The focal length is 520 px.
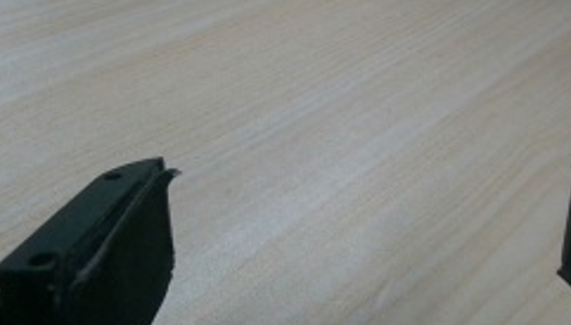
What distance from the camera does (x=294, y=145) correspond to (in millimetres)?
159

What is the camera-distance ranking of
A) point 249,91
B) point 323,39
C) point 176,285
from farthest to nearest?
point 323,39
point 249,91
point 176,285

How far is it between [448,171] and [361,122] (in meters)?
0.03

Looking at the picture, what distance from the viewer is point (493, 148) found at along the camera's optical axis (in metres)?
0.17

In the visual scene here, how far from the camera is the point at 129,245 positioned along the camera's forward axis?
3.08 inches

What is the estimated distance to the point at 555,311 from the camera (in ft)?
0.45

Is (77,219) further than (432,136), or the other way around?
(432,136)

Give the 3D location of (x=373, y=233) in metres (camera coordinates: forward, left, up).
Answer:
(0.144, -0.025, -0.020)

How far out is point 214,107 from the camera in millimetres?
164

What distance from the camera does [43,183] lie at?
0.456 feet

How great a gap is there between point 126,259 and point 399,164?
0.10 m

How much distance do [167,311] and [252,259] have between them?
0.02 metres

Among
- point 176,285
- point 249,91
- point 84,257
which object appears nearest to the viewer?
point 84,257

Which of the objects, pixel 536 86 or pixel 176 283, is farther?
pixel 536 86

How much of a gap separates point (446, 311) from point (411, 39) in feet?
0.37

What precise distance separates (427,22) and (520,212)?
9.3cm

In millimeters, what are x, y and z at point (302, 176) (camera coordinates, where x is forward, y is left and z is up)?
(153, -5, -4)

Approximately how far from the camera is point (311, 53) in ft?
0.61

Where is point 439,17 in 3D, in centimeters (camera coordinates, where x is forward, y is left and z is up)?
(21.3, -6.6, 6.2)

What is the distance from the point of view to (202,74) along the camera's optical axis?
172 mm

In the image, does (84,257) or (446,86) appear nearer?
(84,257)

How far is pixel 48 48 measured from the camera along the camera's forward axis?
169mm

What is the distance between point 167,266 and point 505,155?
0.12 metres
